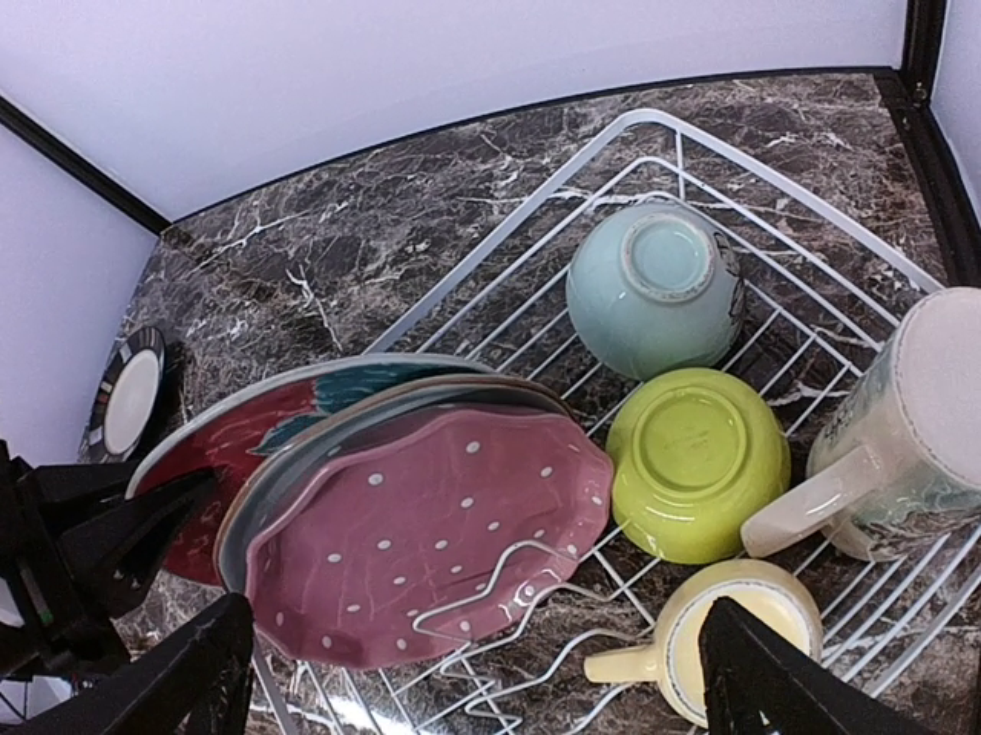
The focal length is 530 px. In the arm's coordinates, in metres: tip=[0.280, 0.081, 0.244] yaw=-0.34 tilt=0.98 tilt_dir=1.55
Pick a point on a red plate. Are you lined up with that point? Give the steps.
Red plate: at (232, 444)
Spot straight below the gripper: (645, 610)
Offset right in the picture ~ -0.122 m
Offset up in the picture ~ 0.064 m
Picture right, in the arm's axes = (cos(yaw), sin(yaw)) = (cos(-0.34), sin(-0.34)) = (0.943, -0.333)
Picture up, in the arm's axes = (-sin(yaw), cos(yaw)) = (0.333, 0.943)
Move = offset right * picture right + offset up * picture up = -0.122 * (0.943, -0.333) + 0.064 * (0.333, 0.943) = (-0.094, 0.101) m
New position = tip + move = (0.280, 0.081) + (-0.094, 0.101) = (0.186, 0.182) m
Distance to move = sqrt((-0.094)**2 + 0.101**2) = 0.138 m
Lined up (within 0.02 m)? 0.138 >= 0.02, so no
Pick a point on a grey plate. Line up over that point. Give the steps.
Grey plate: at (284, 467)
Spot straight below the gripper: (645, 610)
Offset right in the picture ~ -0.098 m
Offset up in the picture ~ 0.055 m
Picture right, in the arm's axes = (cos(yaw), sin(yaw)) = (cos(-0.34), sin(-0.34)) = (0.943, -0.333)
Picture up, in the arm's axes = (-sin(yaw), cos(yaw)) = (0.333, 0.943)
Move = offset right * picture right + offset up * picture up = -0.098 * (0.943, -0.333) + 0.055 * (0.333, 0.943) = (-0.074, 0.084) m
New position = tip + move = (0.280, 0.081) + (-0.074, 0.084) = (0.206, 0.165) m
Distance to move = sqrt((-0.074)**2 + 0.084**2) = 0.112 m
Lined up before moving (within 0.02 m)? 0.112 >= 0.02, so no
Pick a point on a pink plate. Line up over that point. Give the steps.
Pink plate: at (431, 536)
Spot straight below the gripper: (645, 610)
Offset right in the picture ~ -0.080 m
Offset up in the picture ~ 0.041 m
Picture right, in the arm's axes = (cos(yaw), sin(yaw)) = (cos(-0.34), sin(-0.34)) = (0.943, -0.333)
Picture up, in the arm's axes = (-sin(yaw), cos(yaw)) = (0.333, 0.943)
Move = offset right * picture right + offset up * picture up = -0.080 * (0.943, -0.333) + 0.041 * (0.333, 0.943) = (-0.062, 0.065) m
New position = tip + move = (0.280, 0.081) + (-0.062, 0.065) = (0.218, 0.146) m
Distance to move = sqrt((-0.062)**2 + 0.065**2) = 0.090 m
Lined up before moving (within 0.02 m)? 0.090 >= 0.02, so no
